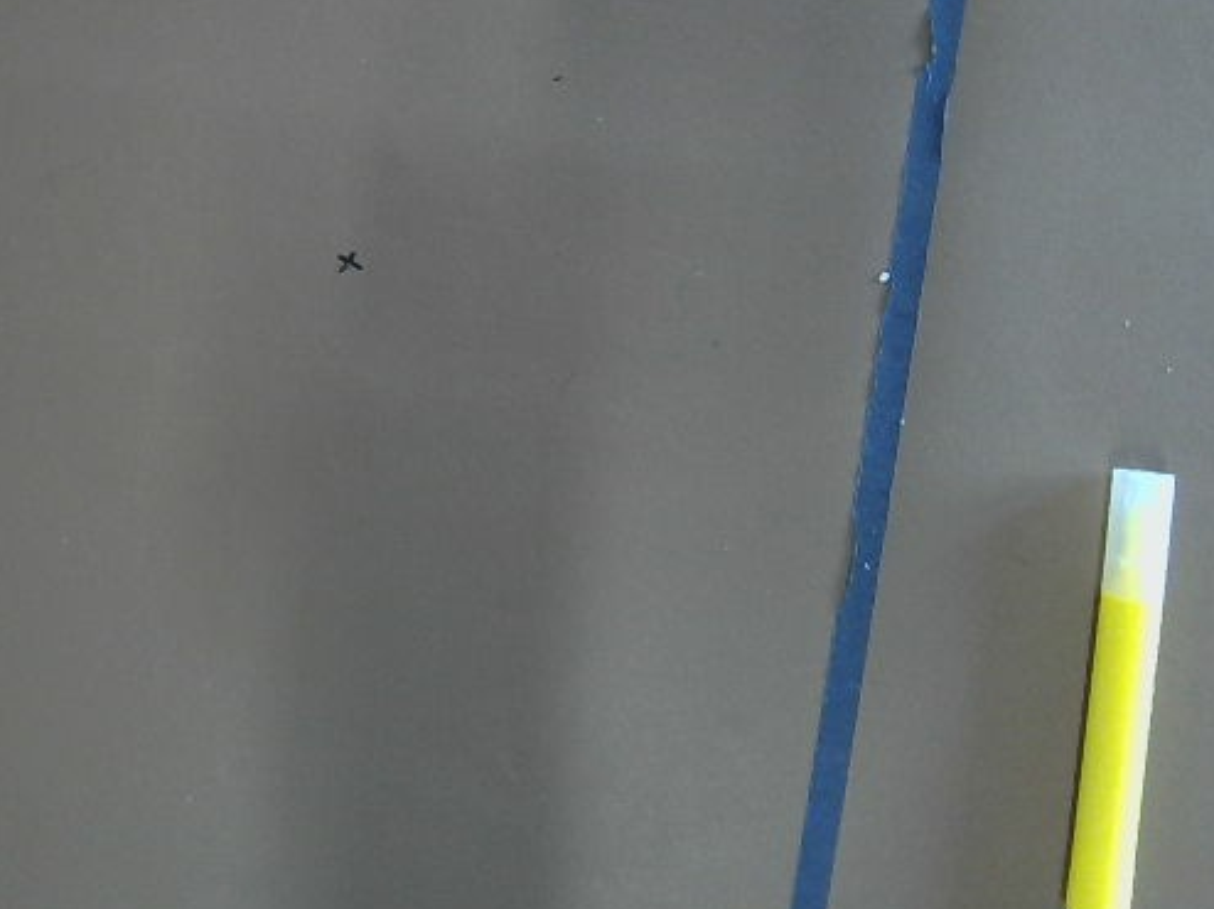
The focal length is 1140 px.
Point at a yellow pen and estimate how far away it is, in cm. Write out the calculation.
Pixel: (1099, 895)
Endpoints: (1089, 703), (1150, 710)
Apparent size = √((1150 - 1089)² + (710 - 703)²) = 61 px
Actual size ≈ 1.6 cm
Depth = focal length × actual size / apparent size = 1140 × 1.6 / 61 = 29.9 cm
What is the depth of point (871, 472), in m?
0.335
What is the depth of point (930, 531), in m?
0.333
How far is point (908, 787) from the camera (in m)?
0.334
